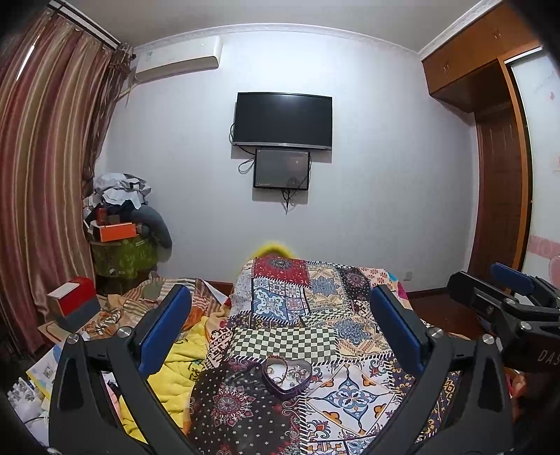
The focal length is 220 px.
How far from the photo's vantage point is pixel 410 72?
142.2cm

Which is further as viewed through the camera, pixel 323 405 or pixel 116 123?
pixel 116 123

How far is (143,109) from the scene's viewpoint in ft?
4.799

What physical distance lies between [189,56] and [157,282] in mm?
1752

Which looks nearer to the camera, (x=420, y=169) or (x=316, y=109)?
(x=316, y=109)

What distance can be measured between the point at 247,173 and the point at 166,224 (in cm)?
79.9

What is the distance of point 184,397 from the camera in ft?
1.062

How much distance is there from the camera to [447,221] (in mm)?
1655

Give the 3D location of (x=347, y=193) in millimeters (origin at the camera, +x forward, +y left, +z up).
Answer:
(1608, -518, 253)

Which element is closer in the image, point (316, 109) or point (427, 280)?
point (316, 109)

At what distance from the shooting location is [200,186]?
1.581m

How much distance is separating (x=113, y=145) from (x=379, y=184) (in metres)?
2.440

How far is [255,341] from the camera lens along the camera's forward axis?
45.5cm

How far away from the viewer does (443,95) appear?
4.456 ft

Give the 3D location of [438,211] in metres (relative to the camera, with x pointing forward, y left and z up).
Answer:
(1.637, -1.485, 0.135)

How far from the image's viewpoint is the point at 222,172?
1569 millimetres

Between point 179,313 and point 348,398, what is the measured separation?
0.391m

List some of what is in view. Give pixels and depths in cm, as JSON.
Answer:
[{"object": "yellow blanket", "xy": [171, 368], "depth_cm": 38.4}, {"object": "patchwork bedspread", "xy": [336, 396], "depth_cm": 30.8}, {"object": "purple heart-shaped jewelry box", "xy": [287, 379], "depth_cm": 34.2}, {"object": "TV", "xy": [282, 120], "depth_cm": 145.0}]
